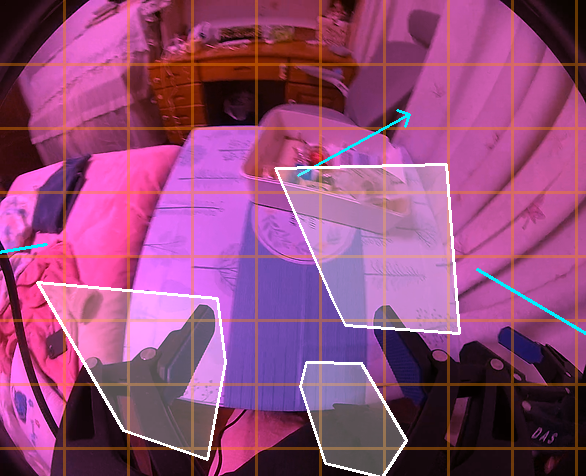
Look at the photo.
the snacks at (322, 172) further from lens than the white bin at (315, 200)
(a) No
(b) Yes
b

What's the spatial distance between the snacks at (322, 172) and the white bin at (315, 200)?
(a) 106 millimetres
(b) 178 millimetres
a

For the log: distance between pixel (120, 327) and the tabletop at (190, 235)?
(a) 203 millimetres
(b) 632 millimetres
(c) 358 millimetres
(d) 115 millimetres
c

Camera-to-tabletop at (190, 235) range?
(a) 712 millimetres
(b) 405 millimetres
b

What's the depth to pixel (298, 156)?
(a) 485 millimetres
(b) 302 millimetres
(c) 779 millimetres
a

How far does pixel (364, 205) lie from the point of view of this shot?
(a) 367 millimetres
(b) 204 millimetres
a

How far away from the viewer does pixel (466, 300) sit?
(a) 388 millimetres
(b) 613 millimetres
a

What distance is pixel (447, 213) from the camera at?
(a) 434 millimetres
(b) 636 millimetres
a

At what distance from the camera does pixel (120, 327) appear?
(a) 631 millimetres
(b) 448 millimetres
b

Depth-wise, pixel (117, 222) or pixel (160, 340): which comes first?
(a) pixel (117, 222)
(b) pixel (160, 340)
b

